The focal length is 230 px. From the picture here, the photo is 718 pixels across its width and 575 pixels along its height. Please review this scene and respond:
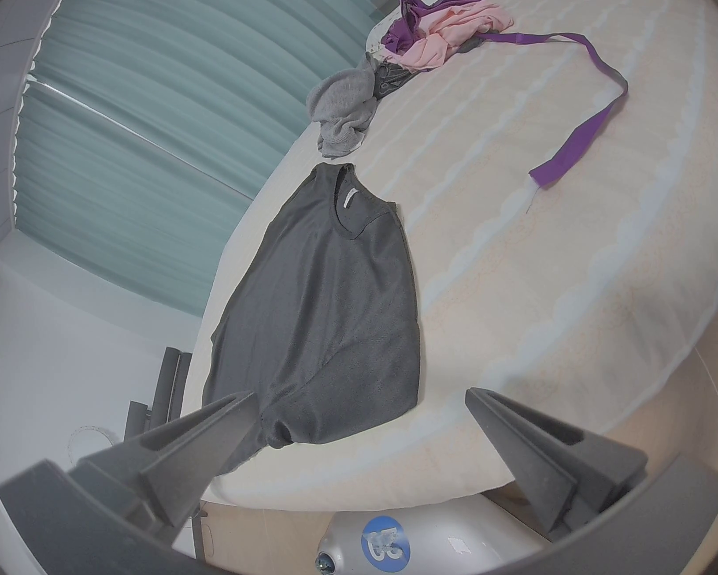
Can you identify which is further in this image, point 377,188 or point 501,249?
point 377,188

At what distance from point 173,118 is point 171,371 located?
218.7 centimetres

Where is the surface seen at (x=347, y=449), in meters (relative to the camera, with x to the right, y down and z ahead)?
(-0.009, 0.133, 0.165)

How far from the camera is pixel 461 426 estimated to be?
117 millimetres

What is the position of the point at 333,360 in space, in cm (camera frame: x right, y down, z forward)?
(-2.3, 6.6, 20.0)

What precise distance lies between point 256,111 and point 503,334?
5.677ft

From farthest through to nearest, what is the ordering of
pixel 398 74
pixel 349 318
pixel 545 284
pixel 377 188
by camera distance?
pixel 398 74 > pixel 377 188 > pixel 349 318 > pixel 545 284

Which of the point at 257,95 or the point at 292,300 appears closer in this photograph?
the point at 292,300

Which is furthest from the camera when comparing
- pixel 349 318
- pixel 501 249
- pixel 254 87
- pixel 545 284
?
pixel 254 87

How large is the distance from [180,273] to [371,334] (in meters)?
2.43

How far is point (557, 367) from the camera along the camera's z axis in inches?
3.63

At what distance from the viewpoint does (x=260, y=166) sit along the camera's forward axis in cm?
142.8

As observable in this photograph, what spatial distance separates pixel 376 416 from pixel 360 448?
3.6cm

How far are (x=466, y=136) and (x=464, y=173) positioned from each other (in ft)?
0.19

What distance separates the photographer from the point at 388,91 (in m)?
0.40

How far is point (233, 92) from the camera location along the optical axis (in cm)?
102.9

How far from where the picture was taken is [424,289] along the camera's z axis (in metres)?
0.17

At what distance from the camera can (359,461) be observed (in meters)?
0.15

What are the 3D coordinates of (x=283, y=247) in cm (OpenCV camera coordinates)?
(-15.2, -8.0, 44.1)

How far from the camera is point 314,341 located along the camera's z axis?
24.3 cm

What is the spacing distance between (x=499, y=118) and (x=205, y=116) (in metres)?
1.73

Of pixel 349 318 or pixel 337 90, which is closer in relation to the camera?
pixel 349 318

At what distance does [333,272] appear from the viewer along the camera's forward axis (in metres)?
0.27
